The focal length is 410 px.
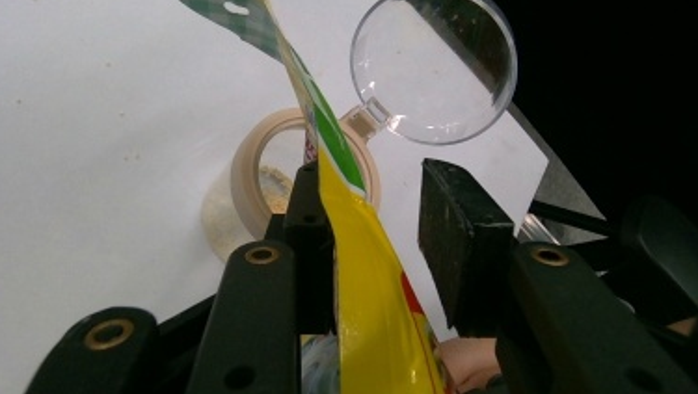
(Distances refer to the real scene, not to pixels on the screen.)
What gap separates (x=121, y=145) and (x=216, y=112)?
68 millimetres

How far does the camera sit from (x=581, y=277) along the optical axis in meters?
0.070

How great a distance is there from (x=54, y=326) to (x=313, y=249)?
205 millimetres

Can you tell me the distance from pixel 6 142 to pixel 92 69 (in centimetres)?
6.7

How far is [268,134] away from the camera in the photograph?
20.1cm

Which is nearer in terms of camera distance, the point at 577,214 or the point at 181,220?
the point at 181,220

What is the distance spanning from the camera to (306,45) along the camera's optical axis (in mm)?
345

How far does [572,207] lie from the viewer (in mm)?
1542

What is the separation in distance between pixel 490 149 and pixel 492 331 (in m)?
0.370

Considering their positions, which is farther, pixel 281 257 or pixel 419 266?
pixel 419 266

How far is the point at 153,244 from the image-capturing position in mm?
244

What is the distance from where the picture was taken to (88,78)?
0.819 ft

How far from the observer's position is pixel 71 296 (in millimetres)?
216

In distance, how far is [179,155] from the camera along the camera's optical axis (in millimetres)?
266

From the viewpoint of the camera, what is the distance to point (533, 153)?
1.521ft

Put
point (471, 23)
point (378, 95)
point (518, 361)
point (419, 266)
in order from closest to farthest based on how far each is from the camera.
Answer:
point (518, 361), point (471, 23), point (378, 95), point (419, 266)

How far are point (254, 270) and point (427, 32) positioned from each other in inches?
6.32

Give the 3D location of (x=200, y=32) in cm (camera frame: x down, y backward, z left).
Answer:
(-12.4, -29.8, 11.2)

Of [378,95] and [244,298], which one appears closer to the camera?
[244,298]

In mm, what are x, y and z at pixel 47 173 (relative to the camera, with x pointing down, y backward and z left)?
(-13, -225, 173)

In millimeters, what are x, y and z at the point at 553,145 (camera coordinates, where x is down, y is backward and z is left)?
(-171, -1358, -684)

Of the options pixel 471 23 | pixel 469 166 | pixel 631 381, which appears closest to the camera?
pixel 631 381
